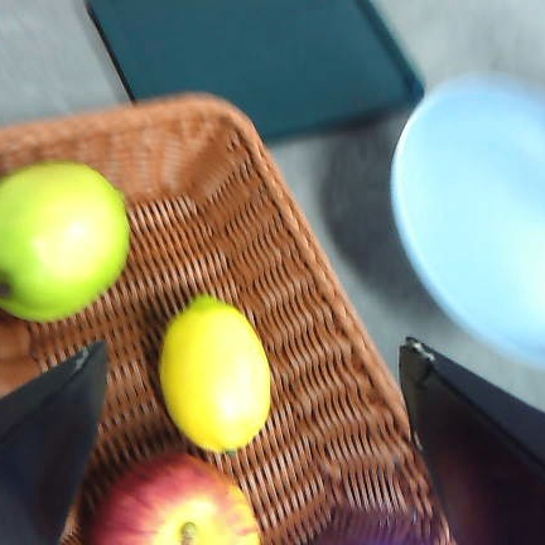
Query: If I want a cropped picture showing the green apple without the lemon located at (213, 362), should I cut from the left or right side?
Result: Right
Query: If this photo were flipped left to right, would the green apple appear to the right or left of the lemon?
Result: Right
